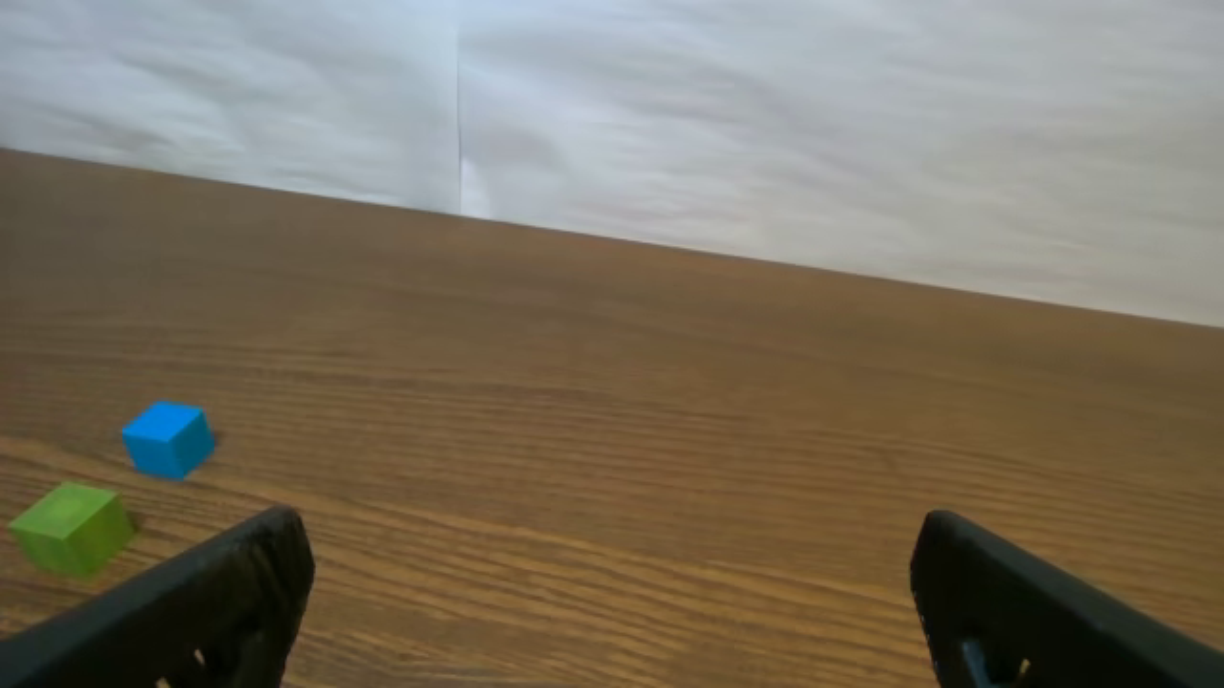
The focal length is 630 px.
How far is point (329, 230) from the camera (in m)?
0.588
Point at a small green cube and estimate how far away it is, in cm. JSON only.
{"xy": [73, 528], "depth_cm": 25.8}
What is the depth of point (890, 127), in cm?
54.4
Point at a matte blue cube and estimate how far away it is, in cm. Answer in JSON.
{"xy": [167, 436], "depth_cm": 31.1}
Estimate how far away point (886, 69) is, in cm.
51.9
